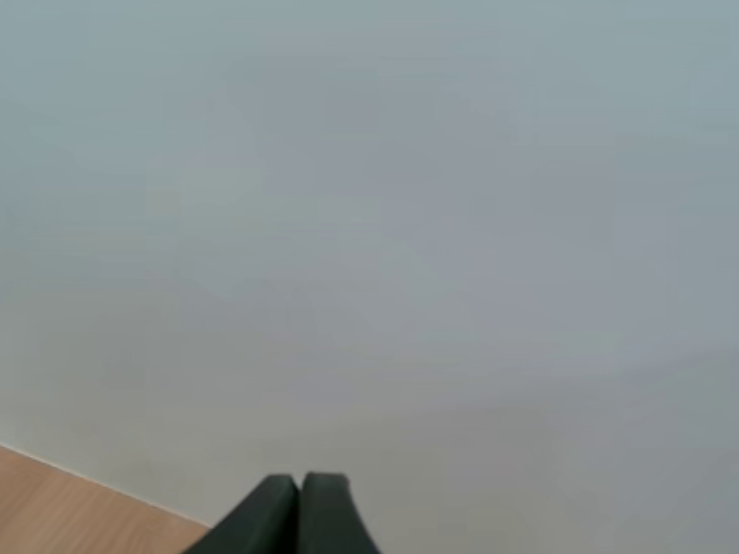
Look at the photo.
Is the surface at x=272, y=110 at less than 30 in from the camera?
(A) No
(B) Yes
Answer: B
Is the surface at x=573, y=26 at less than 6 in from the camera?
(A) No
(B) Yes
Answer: A
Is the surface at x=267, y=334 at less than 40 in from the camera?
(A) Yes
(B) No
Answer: A
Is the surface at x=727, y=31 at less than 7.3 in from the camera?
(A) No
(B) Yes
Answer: A
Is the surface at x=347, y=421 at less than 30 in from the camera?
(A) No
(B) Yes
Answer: B
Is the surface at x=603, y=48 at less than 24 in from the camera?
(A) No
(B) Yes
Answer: B
